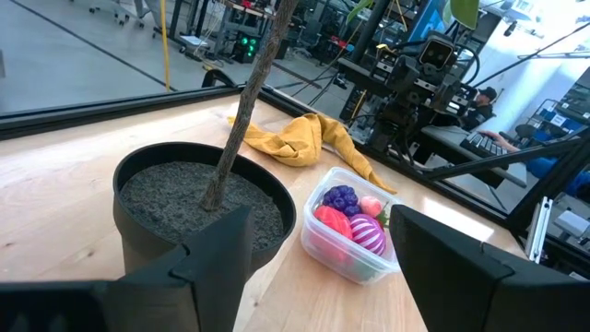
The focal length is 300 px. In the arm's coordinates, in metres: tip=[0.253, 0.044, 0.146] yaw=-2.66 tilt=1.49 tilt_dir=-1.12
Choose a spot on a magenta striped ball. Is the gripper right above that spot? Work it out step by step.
Magenta striped ball: at (367, 231)
Going straight down, the gripper lands: below the picture
Error right in the picture ≈ 0.120 m
Error up in the picture ≈ 0.189 m
Picture right, in the arm's axes = (cos(yaw), sin(yaw)) = (cos(-2.66), sin(-2.66)) = (-0.886, -0.463)
Picture up, in the arm's axes = (-sin(yaw), cos(yaw)) = (0.463, -0.886)
Move = error right × picture right + error up × picture up = 0.120 × (-0.886, -0.463) + 0.189 × (0.463, -0.886) = (-0.019, -0.223) m
Goal = tip + move = (0.253, 0.044) + (-0.019, -0.223) = (0.234, -0.179) m
Length of the move = √((-0.019)² + (-0.223)²) = 0.224 m
Lined up (within 0.02 m)? 0.224 ≥ 0.02, so no
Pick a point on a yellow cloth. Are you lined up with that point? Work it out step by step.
Yellow cloth: at (293, 146)
Going straight down, the gripper lands: below the picture
Error right in the picture ≈ 0.029 m
Error up in the picture ≈ 0.398 m
Picture right, in the arm's axes = (cos(yaw), sin(yaw)) = (cos(-2.66), sin(-2.66)) = (-0.886, -0.463)
Picture up, in the arm's axes = (-sin(yaw), cos(yaw)) = (0.463, -0.886)
Move = error right × picture right + error up × picture up = 0.029 × (-0.886, -0.463) + 0.398 × (0.463, -0.886) = (0.159, -0.366) m
Goal = tip + move = (0.253, 0.044) + (0.159, -0.366) = (0.412, -0.322) m
Length of the move = √(0.159² + (-0.366)²) = 0.399 m
Lined up (within 0.02 m)? 0.399 ≥ 0.02, so no
